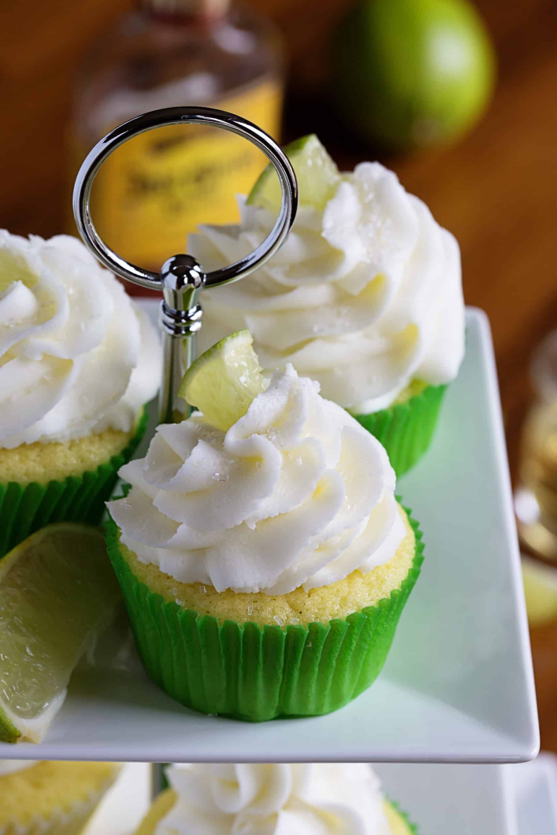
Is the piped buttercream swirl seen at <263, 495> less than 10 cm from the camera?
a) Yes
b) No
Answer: b
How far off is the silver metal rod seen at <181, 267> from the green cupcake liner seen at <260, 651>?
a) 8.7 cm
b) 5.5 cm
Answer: a
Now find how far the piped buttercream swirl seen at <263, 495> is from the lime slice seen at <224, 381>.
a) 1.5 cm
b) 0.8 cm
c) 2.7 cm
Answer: c
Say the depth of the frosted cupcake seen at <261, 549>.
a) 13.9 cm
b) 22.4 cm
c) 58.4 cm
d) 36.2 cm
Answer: d
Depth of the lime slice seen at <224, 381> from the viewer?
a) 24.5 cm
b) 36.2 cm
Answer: b
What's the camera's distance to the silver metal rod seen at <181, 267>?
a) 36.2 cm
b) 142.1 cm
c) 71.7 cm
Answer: a
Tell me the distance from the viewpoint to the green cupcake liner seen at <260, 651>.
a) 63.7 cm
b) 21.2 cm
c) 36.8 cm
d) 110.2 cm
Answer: c
